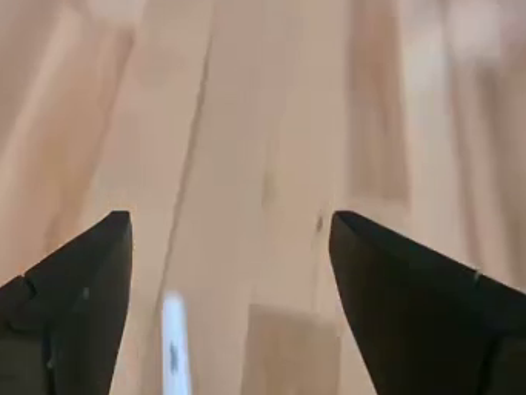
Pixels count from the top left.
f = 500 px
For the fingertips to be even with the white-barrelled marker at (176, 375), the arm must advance 0.064 m.
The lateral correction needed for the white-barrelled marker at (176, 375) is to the left.
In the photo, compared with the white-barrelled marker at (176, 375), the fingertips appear higher.
